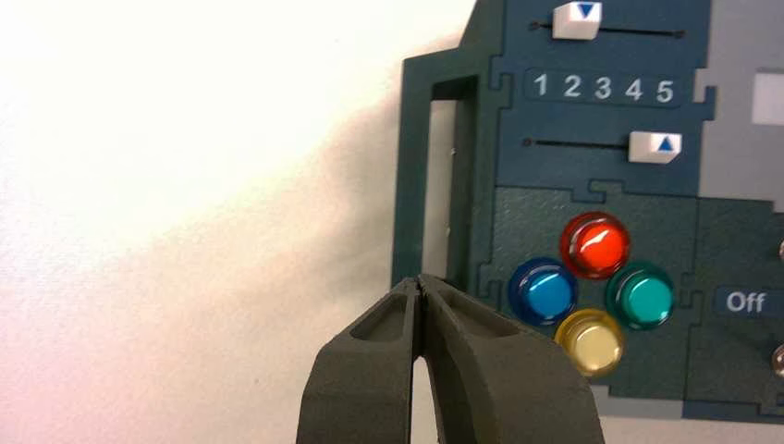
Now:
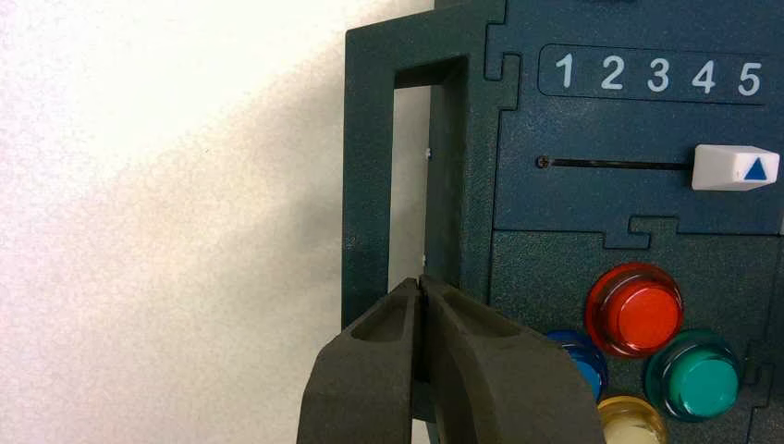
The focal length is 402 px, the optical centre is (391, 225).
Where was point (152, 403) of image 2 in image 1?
[242, 340]
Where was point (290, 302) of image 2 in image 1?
[348, 267]
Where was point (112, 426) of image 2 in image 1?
[211, 357]
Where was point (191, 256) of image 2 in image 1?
[282, 230]
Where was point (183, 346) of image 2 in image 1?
[269, 297]
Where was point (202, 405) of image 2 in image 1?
[278, 344]
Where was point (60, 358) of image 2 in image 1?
[183, 301]
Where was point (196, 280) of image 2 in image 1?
[283, 247]
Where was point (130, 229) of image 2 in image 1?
[242, 209]
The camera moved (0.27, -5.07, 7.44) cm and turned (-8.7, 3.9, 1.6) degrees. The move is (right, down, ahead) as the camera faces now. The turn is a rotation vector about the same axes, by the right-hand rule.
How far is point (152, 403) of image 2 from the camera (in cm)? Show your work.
In image 1: (242, 340)
Lens distortion: small
Corrected for the turn = (242, 340) rotated by (8.7, -3.9, -1.6) degrees = (218, 283)
Shift in y = 283 - 403 = -120 px
Pixels from centre = 283 - 225 = 58 px
Depth = (focal length * move down - pixels from centre * move ahead) / shift = (402 * (-5.07) - 58 * 7.44) / (-120) = (-2038.14 - 431.52) / (-120) = -2469.66 / (-120) = 20.6 cm
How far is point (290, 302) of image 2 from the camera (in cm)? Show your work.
In image 1: (348, 267)
Lens distortion: small
Corrected for the turn = (348, 267) rotated by (8.7, -3.9, -1.6) degrees = (321, 207)
Shift in y = 207 - 302 = -95 px
Pixels from centre = 207 - 225 = -18 px
Depth = (focal length * move down - pixels from centre * move ahead) / shift = (402 * (-5.07) - (-18) * 7.44) / (-95) = (-2038.14 - (-133.92)) / (-95) = -1904.22 / (-95) = 20.0 cm
